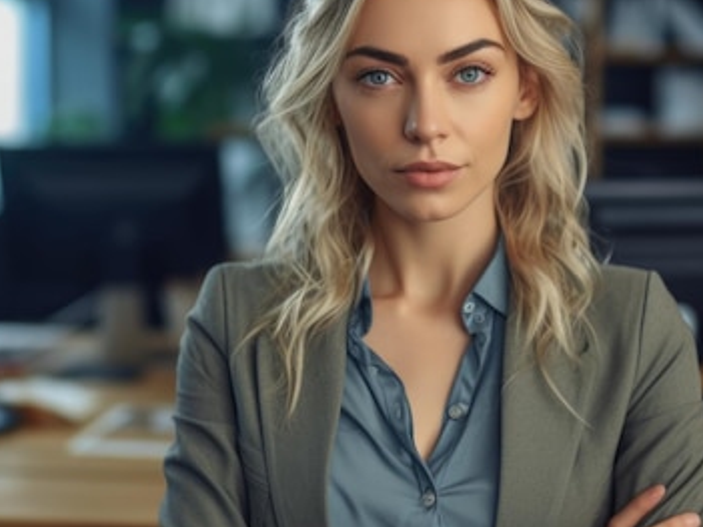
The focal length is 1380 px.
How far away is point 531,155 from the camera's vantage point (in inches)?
57.6

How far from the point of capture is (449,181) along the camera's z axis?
1.32 metres

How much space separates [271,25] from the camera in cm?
691

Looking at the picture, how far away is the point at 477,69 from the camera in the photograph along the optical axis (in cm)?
132

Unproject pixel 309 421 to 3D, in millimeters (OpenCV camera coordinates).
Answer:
(-41, 153, 1347)

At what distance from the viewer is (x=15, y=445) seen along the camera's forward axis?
2.17 m

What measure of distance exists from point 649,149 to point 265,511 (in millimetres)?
6007

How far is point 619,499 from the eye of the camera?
1.36m

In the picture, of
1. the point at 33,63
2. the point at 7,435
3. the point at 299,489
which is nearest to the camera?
the point at 299,489

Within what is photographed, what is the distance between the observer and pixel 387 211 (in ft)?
4.74

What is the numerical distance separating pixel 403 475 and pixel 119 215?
1569 millimetres

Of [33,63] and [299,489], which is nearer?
[299,489]

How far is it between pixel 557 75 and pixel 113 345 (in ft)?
5.54

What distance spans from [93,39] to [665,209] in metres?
5.26

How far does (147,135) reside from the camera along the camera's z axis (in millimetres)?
7065

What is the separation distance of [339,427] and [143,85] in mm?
5011

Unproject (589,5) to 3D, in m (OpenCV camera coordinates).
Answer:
(1.19, -1.29, 6.83)

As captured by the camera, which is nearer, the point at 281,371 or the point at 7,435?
the point at 281,371

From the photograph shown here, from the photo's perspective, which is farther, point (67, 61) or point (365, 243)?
point (67, 61)

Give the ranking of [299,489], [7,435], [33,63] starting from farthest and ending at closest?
[33,63] > [7,435] > [299,489]

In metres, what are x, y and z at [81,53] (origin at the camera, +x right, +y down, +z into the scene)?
(-1.36, -1.06, 7.09)

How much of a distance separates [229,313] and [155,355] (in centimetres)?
159

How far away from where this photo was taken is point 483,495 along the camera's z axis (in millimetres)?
1339
